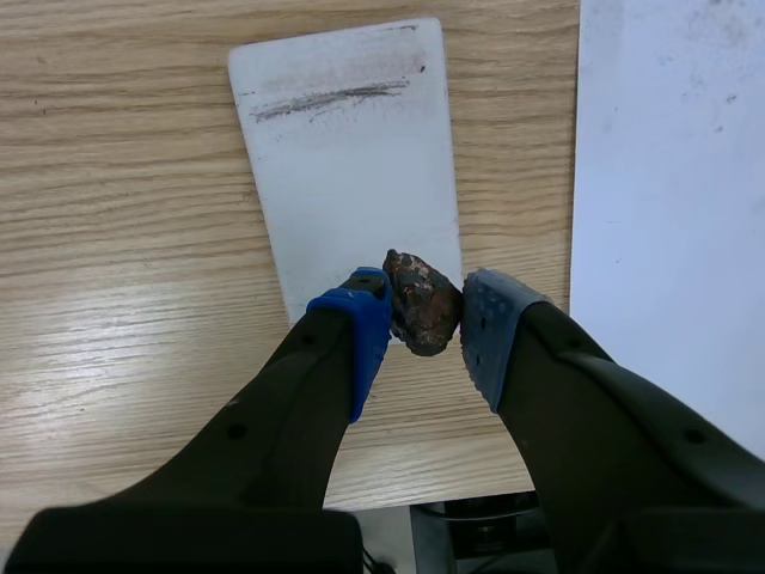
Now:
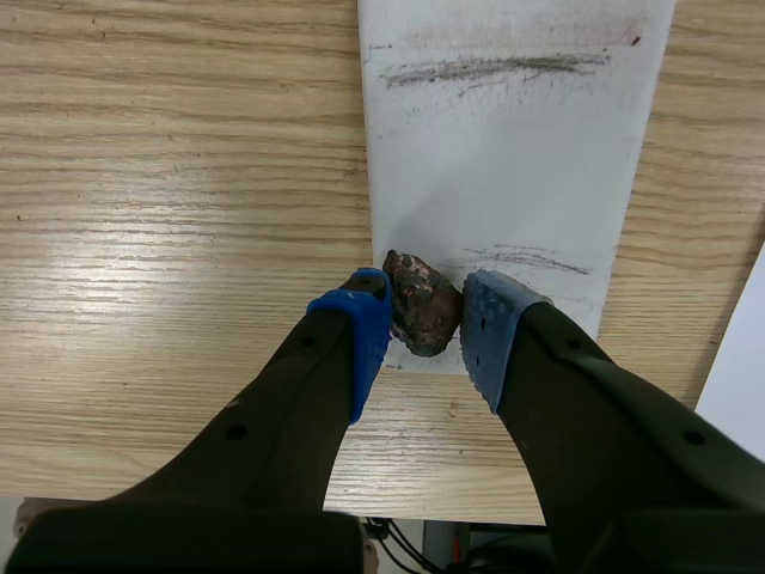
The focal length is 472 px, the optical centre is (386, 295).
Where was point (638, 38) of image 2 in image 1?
[424, 67]
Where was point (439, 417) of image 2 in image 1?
hidden
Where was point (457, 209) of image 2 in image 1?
[328, 207]
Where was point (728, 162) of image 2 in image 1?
[528, 149]
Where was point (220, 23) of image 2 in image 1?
[132, 93]
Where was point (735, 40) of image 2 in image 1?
[503, 64]
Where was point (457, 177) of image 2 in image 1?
[322, 182]
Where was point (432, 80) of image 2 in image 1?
[288, 113]
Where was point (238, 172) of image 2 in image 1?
[160, 205]
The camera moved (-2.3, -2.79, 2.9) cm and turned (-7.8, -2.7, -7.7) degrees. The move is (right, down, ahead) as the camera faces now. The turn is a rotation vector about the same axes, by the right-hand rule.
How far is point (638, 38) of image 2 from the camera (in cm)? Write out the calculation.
In image 1: (424, 67)
Lens distortion: small
Corrected for the turn = (424, 67) rotated by (7.8, 2.7, 7.7) degrees = (488, -11)
Disparity in x = 488 - 638 = -150 px
Pixels from centre = 488 - 386 = 102 px
Depth = (focal length * move right - pixels from centre * move ahead) / disparity = (472 * (-2.3) - 102 * 2.9) / (-150) = (-1085.6 - 295.8) / (-150) = -1381.4 / (-150) = 9.2 cm
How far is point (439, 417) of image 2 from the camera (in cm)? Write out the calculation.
In image 1: hidden, so can't triangulate
Estimated depth: about 16.5 cm
